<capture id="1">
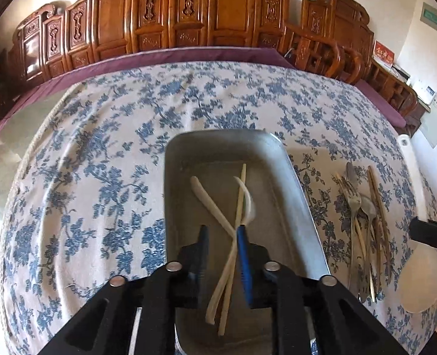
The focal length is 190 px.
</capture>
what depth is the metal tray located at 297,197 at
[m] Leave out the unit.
0.166
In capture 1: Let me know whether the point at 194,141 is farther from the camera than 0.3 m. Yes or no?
no
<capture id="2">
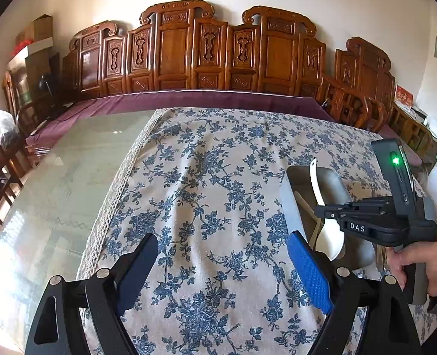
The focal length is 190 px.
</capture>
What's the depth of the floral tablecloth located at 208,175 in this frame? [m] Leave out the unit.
0.381
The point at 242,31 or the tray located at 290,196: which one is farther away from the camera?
point at 242,31
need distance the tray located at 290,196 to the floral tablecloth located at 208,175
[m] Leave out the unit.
0.171
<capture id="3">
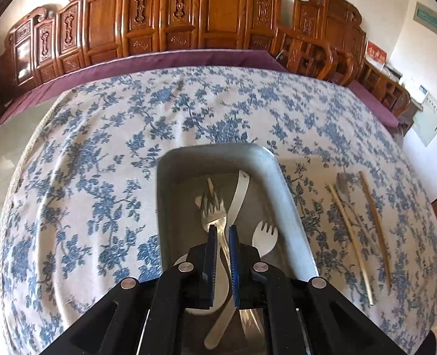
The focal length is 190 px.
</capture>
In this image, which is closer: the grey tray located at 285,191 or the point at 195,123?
grey tray located at 285,191
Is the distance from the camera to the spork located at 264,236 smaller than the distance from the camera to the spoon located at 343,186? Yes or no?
yes
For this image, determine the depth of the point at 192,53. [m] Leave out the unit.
0.817
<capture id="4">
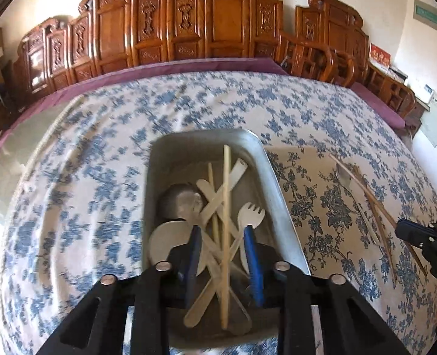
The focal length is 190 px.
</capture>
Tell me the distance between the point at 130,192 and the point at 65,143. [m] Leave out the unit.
0.234
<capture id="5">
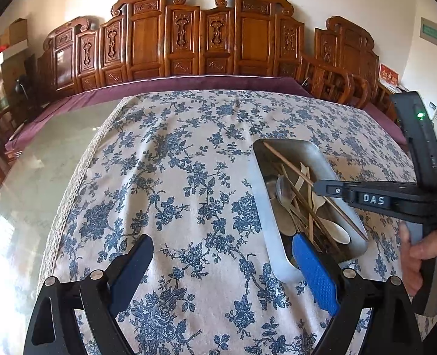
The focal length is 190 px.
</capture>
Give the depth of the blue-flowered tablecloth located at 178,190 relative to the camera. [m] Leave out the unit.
0.281
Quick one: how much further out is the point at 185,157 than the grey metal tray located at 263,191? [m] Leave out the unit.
0.104
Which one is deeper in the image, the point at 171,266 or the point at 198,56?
point at 198,56
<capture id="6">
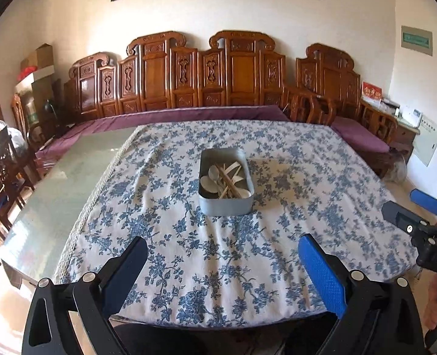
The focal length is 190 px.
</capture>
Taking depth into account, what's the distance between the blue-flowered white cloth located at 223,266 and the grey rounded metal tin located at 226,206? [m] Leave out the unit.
0.130
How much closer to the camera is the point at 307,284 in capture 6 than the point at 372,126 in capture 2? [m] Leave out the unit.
0.451
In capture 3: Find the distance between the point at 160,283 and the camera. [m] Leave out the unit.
0.067
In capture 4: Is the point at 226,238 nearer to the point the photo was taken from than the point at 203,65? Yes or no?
yes
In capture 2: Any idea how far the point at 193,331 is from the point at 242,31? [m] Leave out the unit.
1.410
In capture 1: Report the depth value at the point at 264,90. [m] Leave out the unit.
0.369
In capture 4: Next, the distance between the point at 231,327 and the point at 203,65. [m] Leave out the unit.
1.016
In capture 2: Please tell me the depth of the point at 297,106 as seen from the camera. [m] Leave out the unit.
0.977
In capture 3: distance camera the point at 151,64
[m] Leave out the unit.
0.718
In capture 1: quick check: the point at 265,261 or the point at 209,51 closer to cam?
point at 265,261
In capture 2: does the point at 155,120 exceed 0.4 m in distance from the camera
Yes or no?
yes
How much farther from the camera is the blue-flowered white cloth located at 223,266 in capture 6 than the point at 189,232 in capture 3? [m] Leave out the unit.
0.127
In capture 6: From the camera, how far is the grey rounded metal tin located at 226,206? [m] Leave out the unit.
0.396
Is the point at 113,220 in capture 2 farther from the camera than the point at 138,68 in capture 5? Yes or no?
no
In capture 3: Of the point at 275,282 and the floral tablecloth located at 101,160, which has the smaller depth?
point at 275,282
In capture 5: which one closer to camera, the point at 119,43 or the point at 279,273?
point at 279,273
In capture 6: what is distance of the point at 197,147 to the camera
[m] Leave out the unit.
0.664
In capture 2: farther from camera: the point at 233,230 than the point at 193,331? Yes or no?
yes
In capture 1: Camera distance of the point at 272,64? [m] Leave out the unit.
0.767
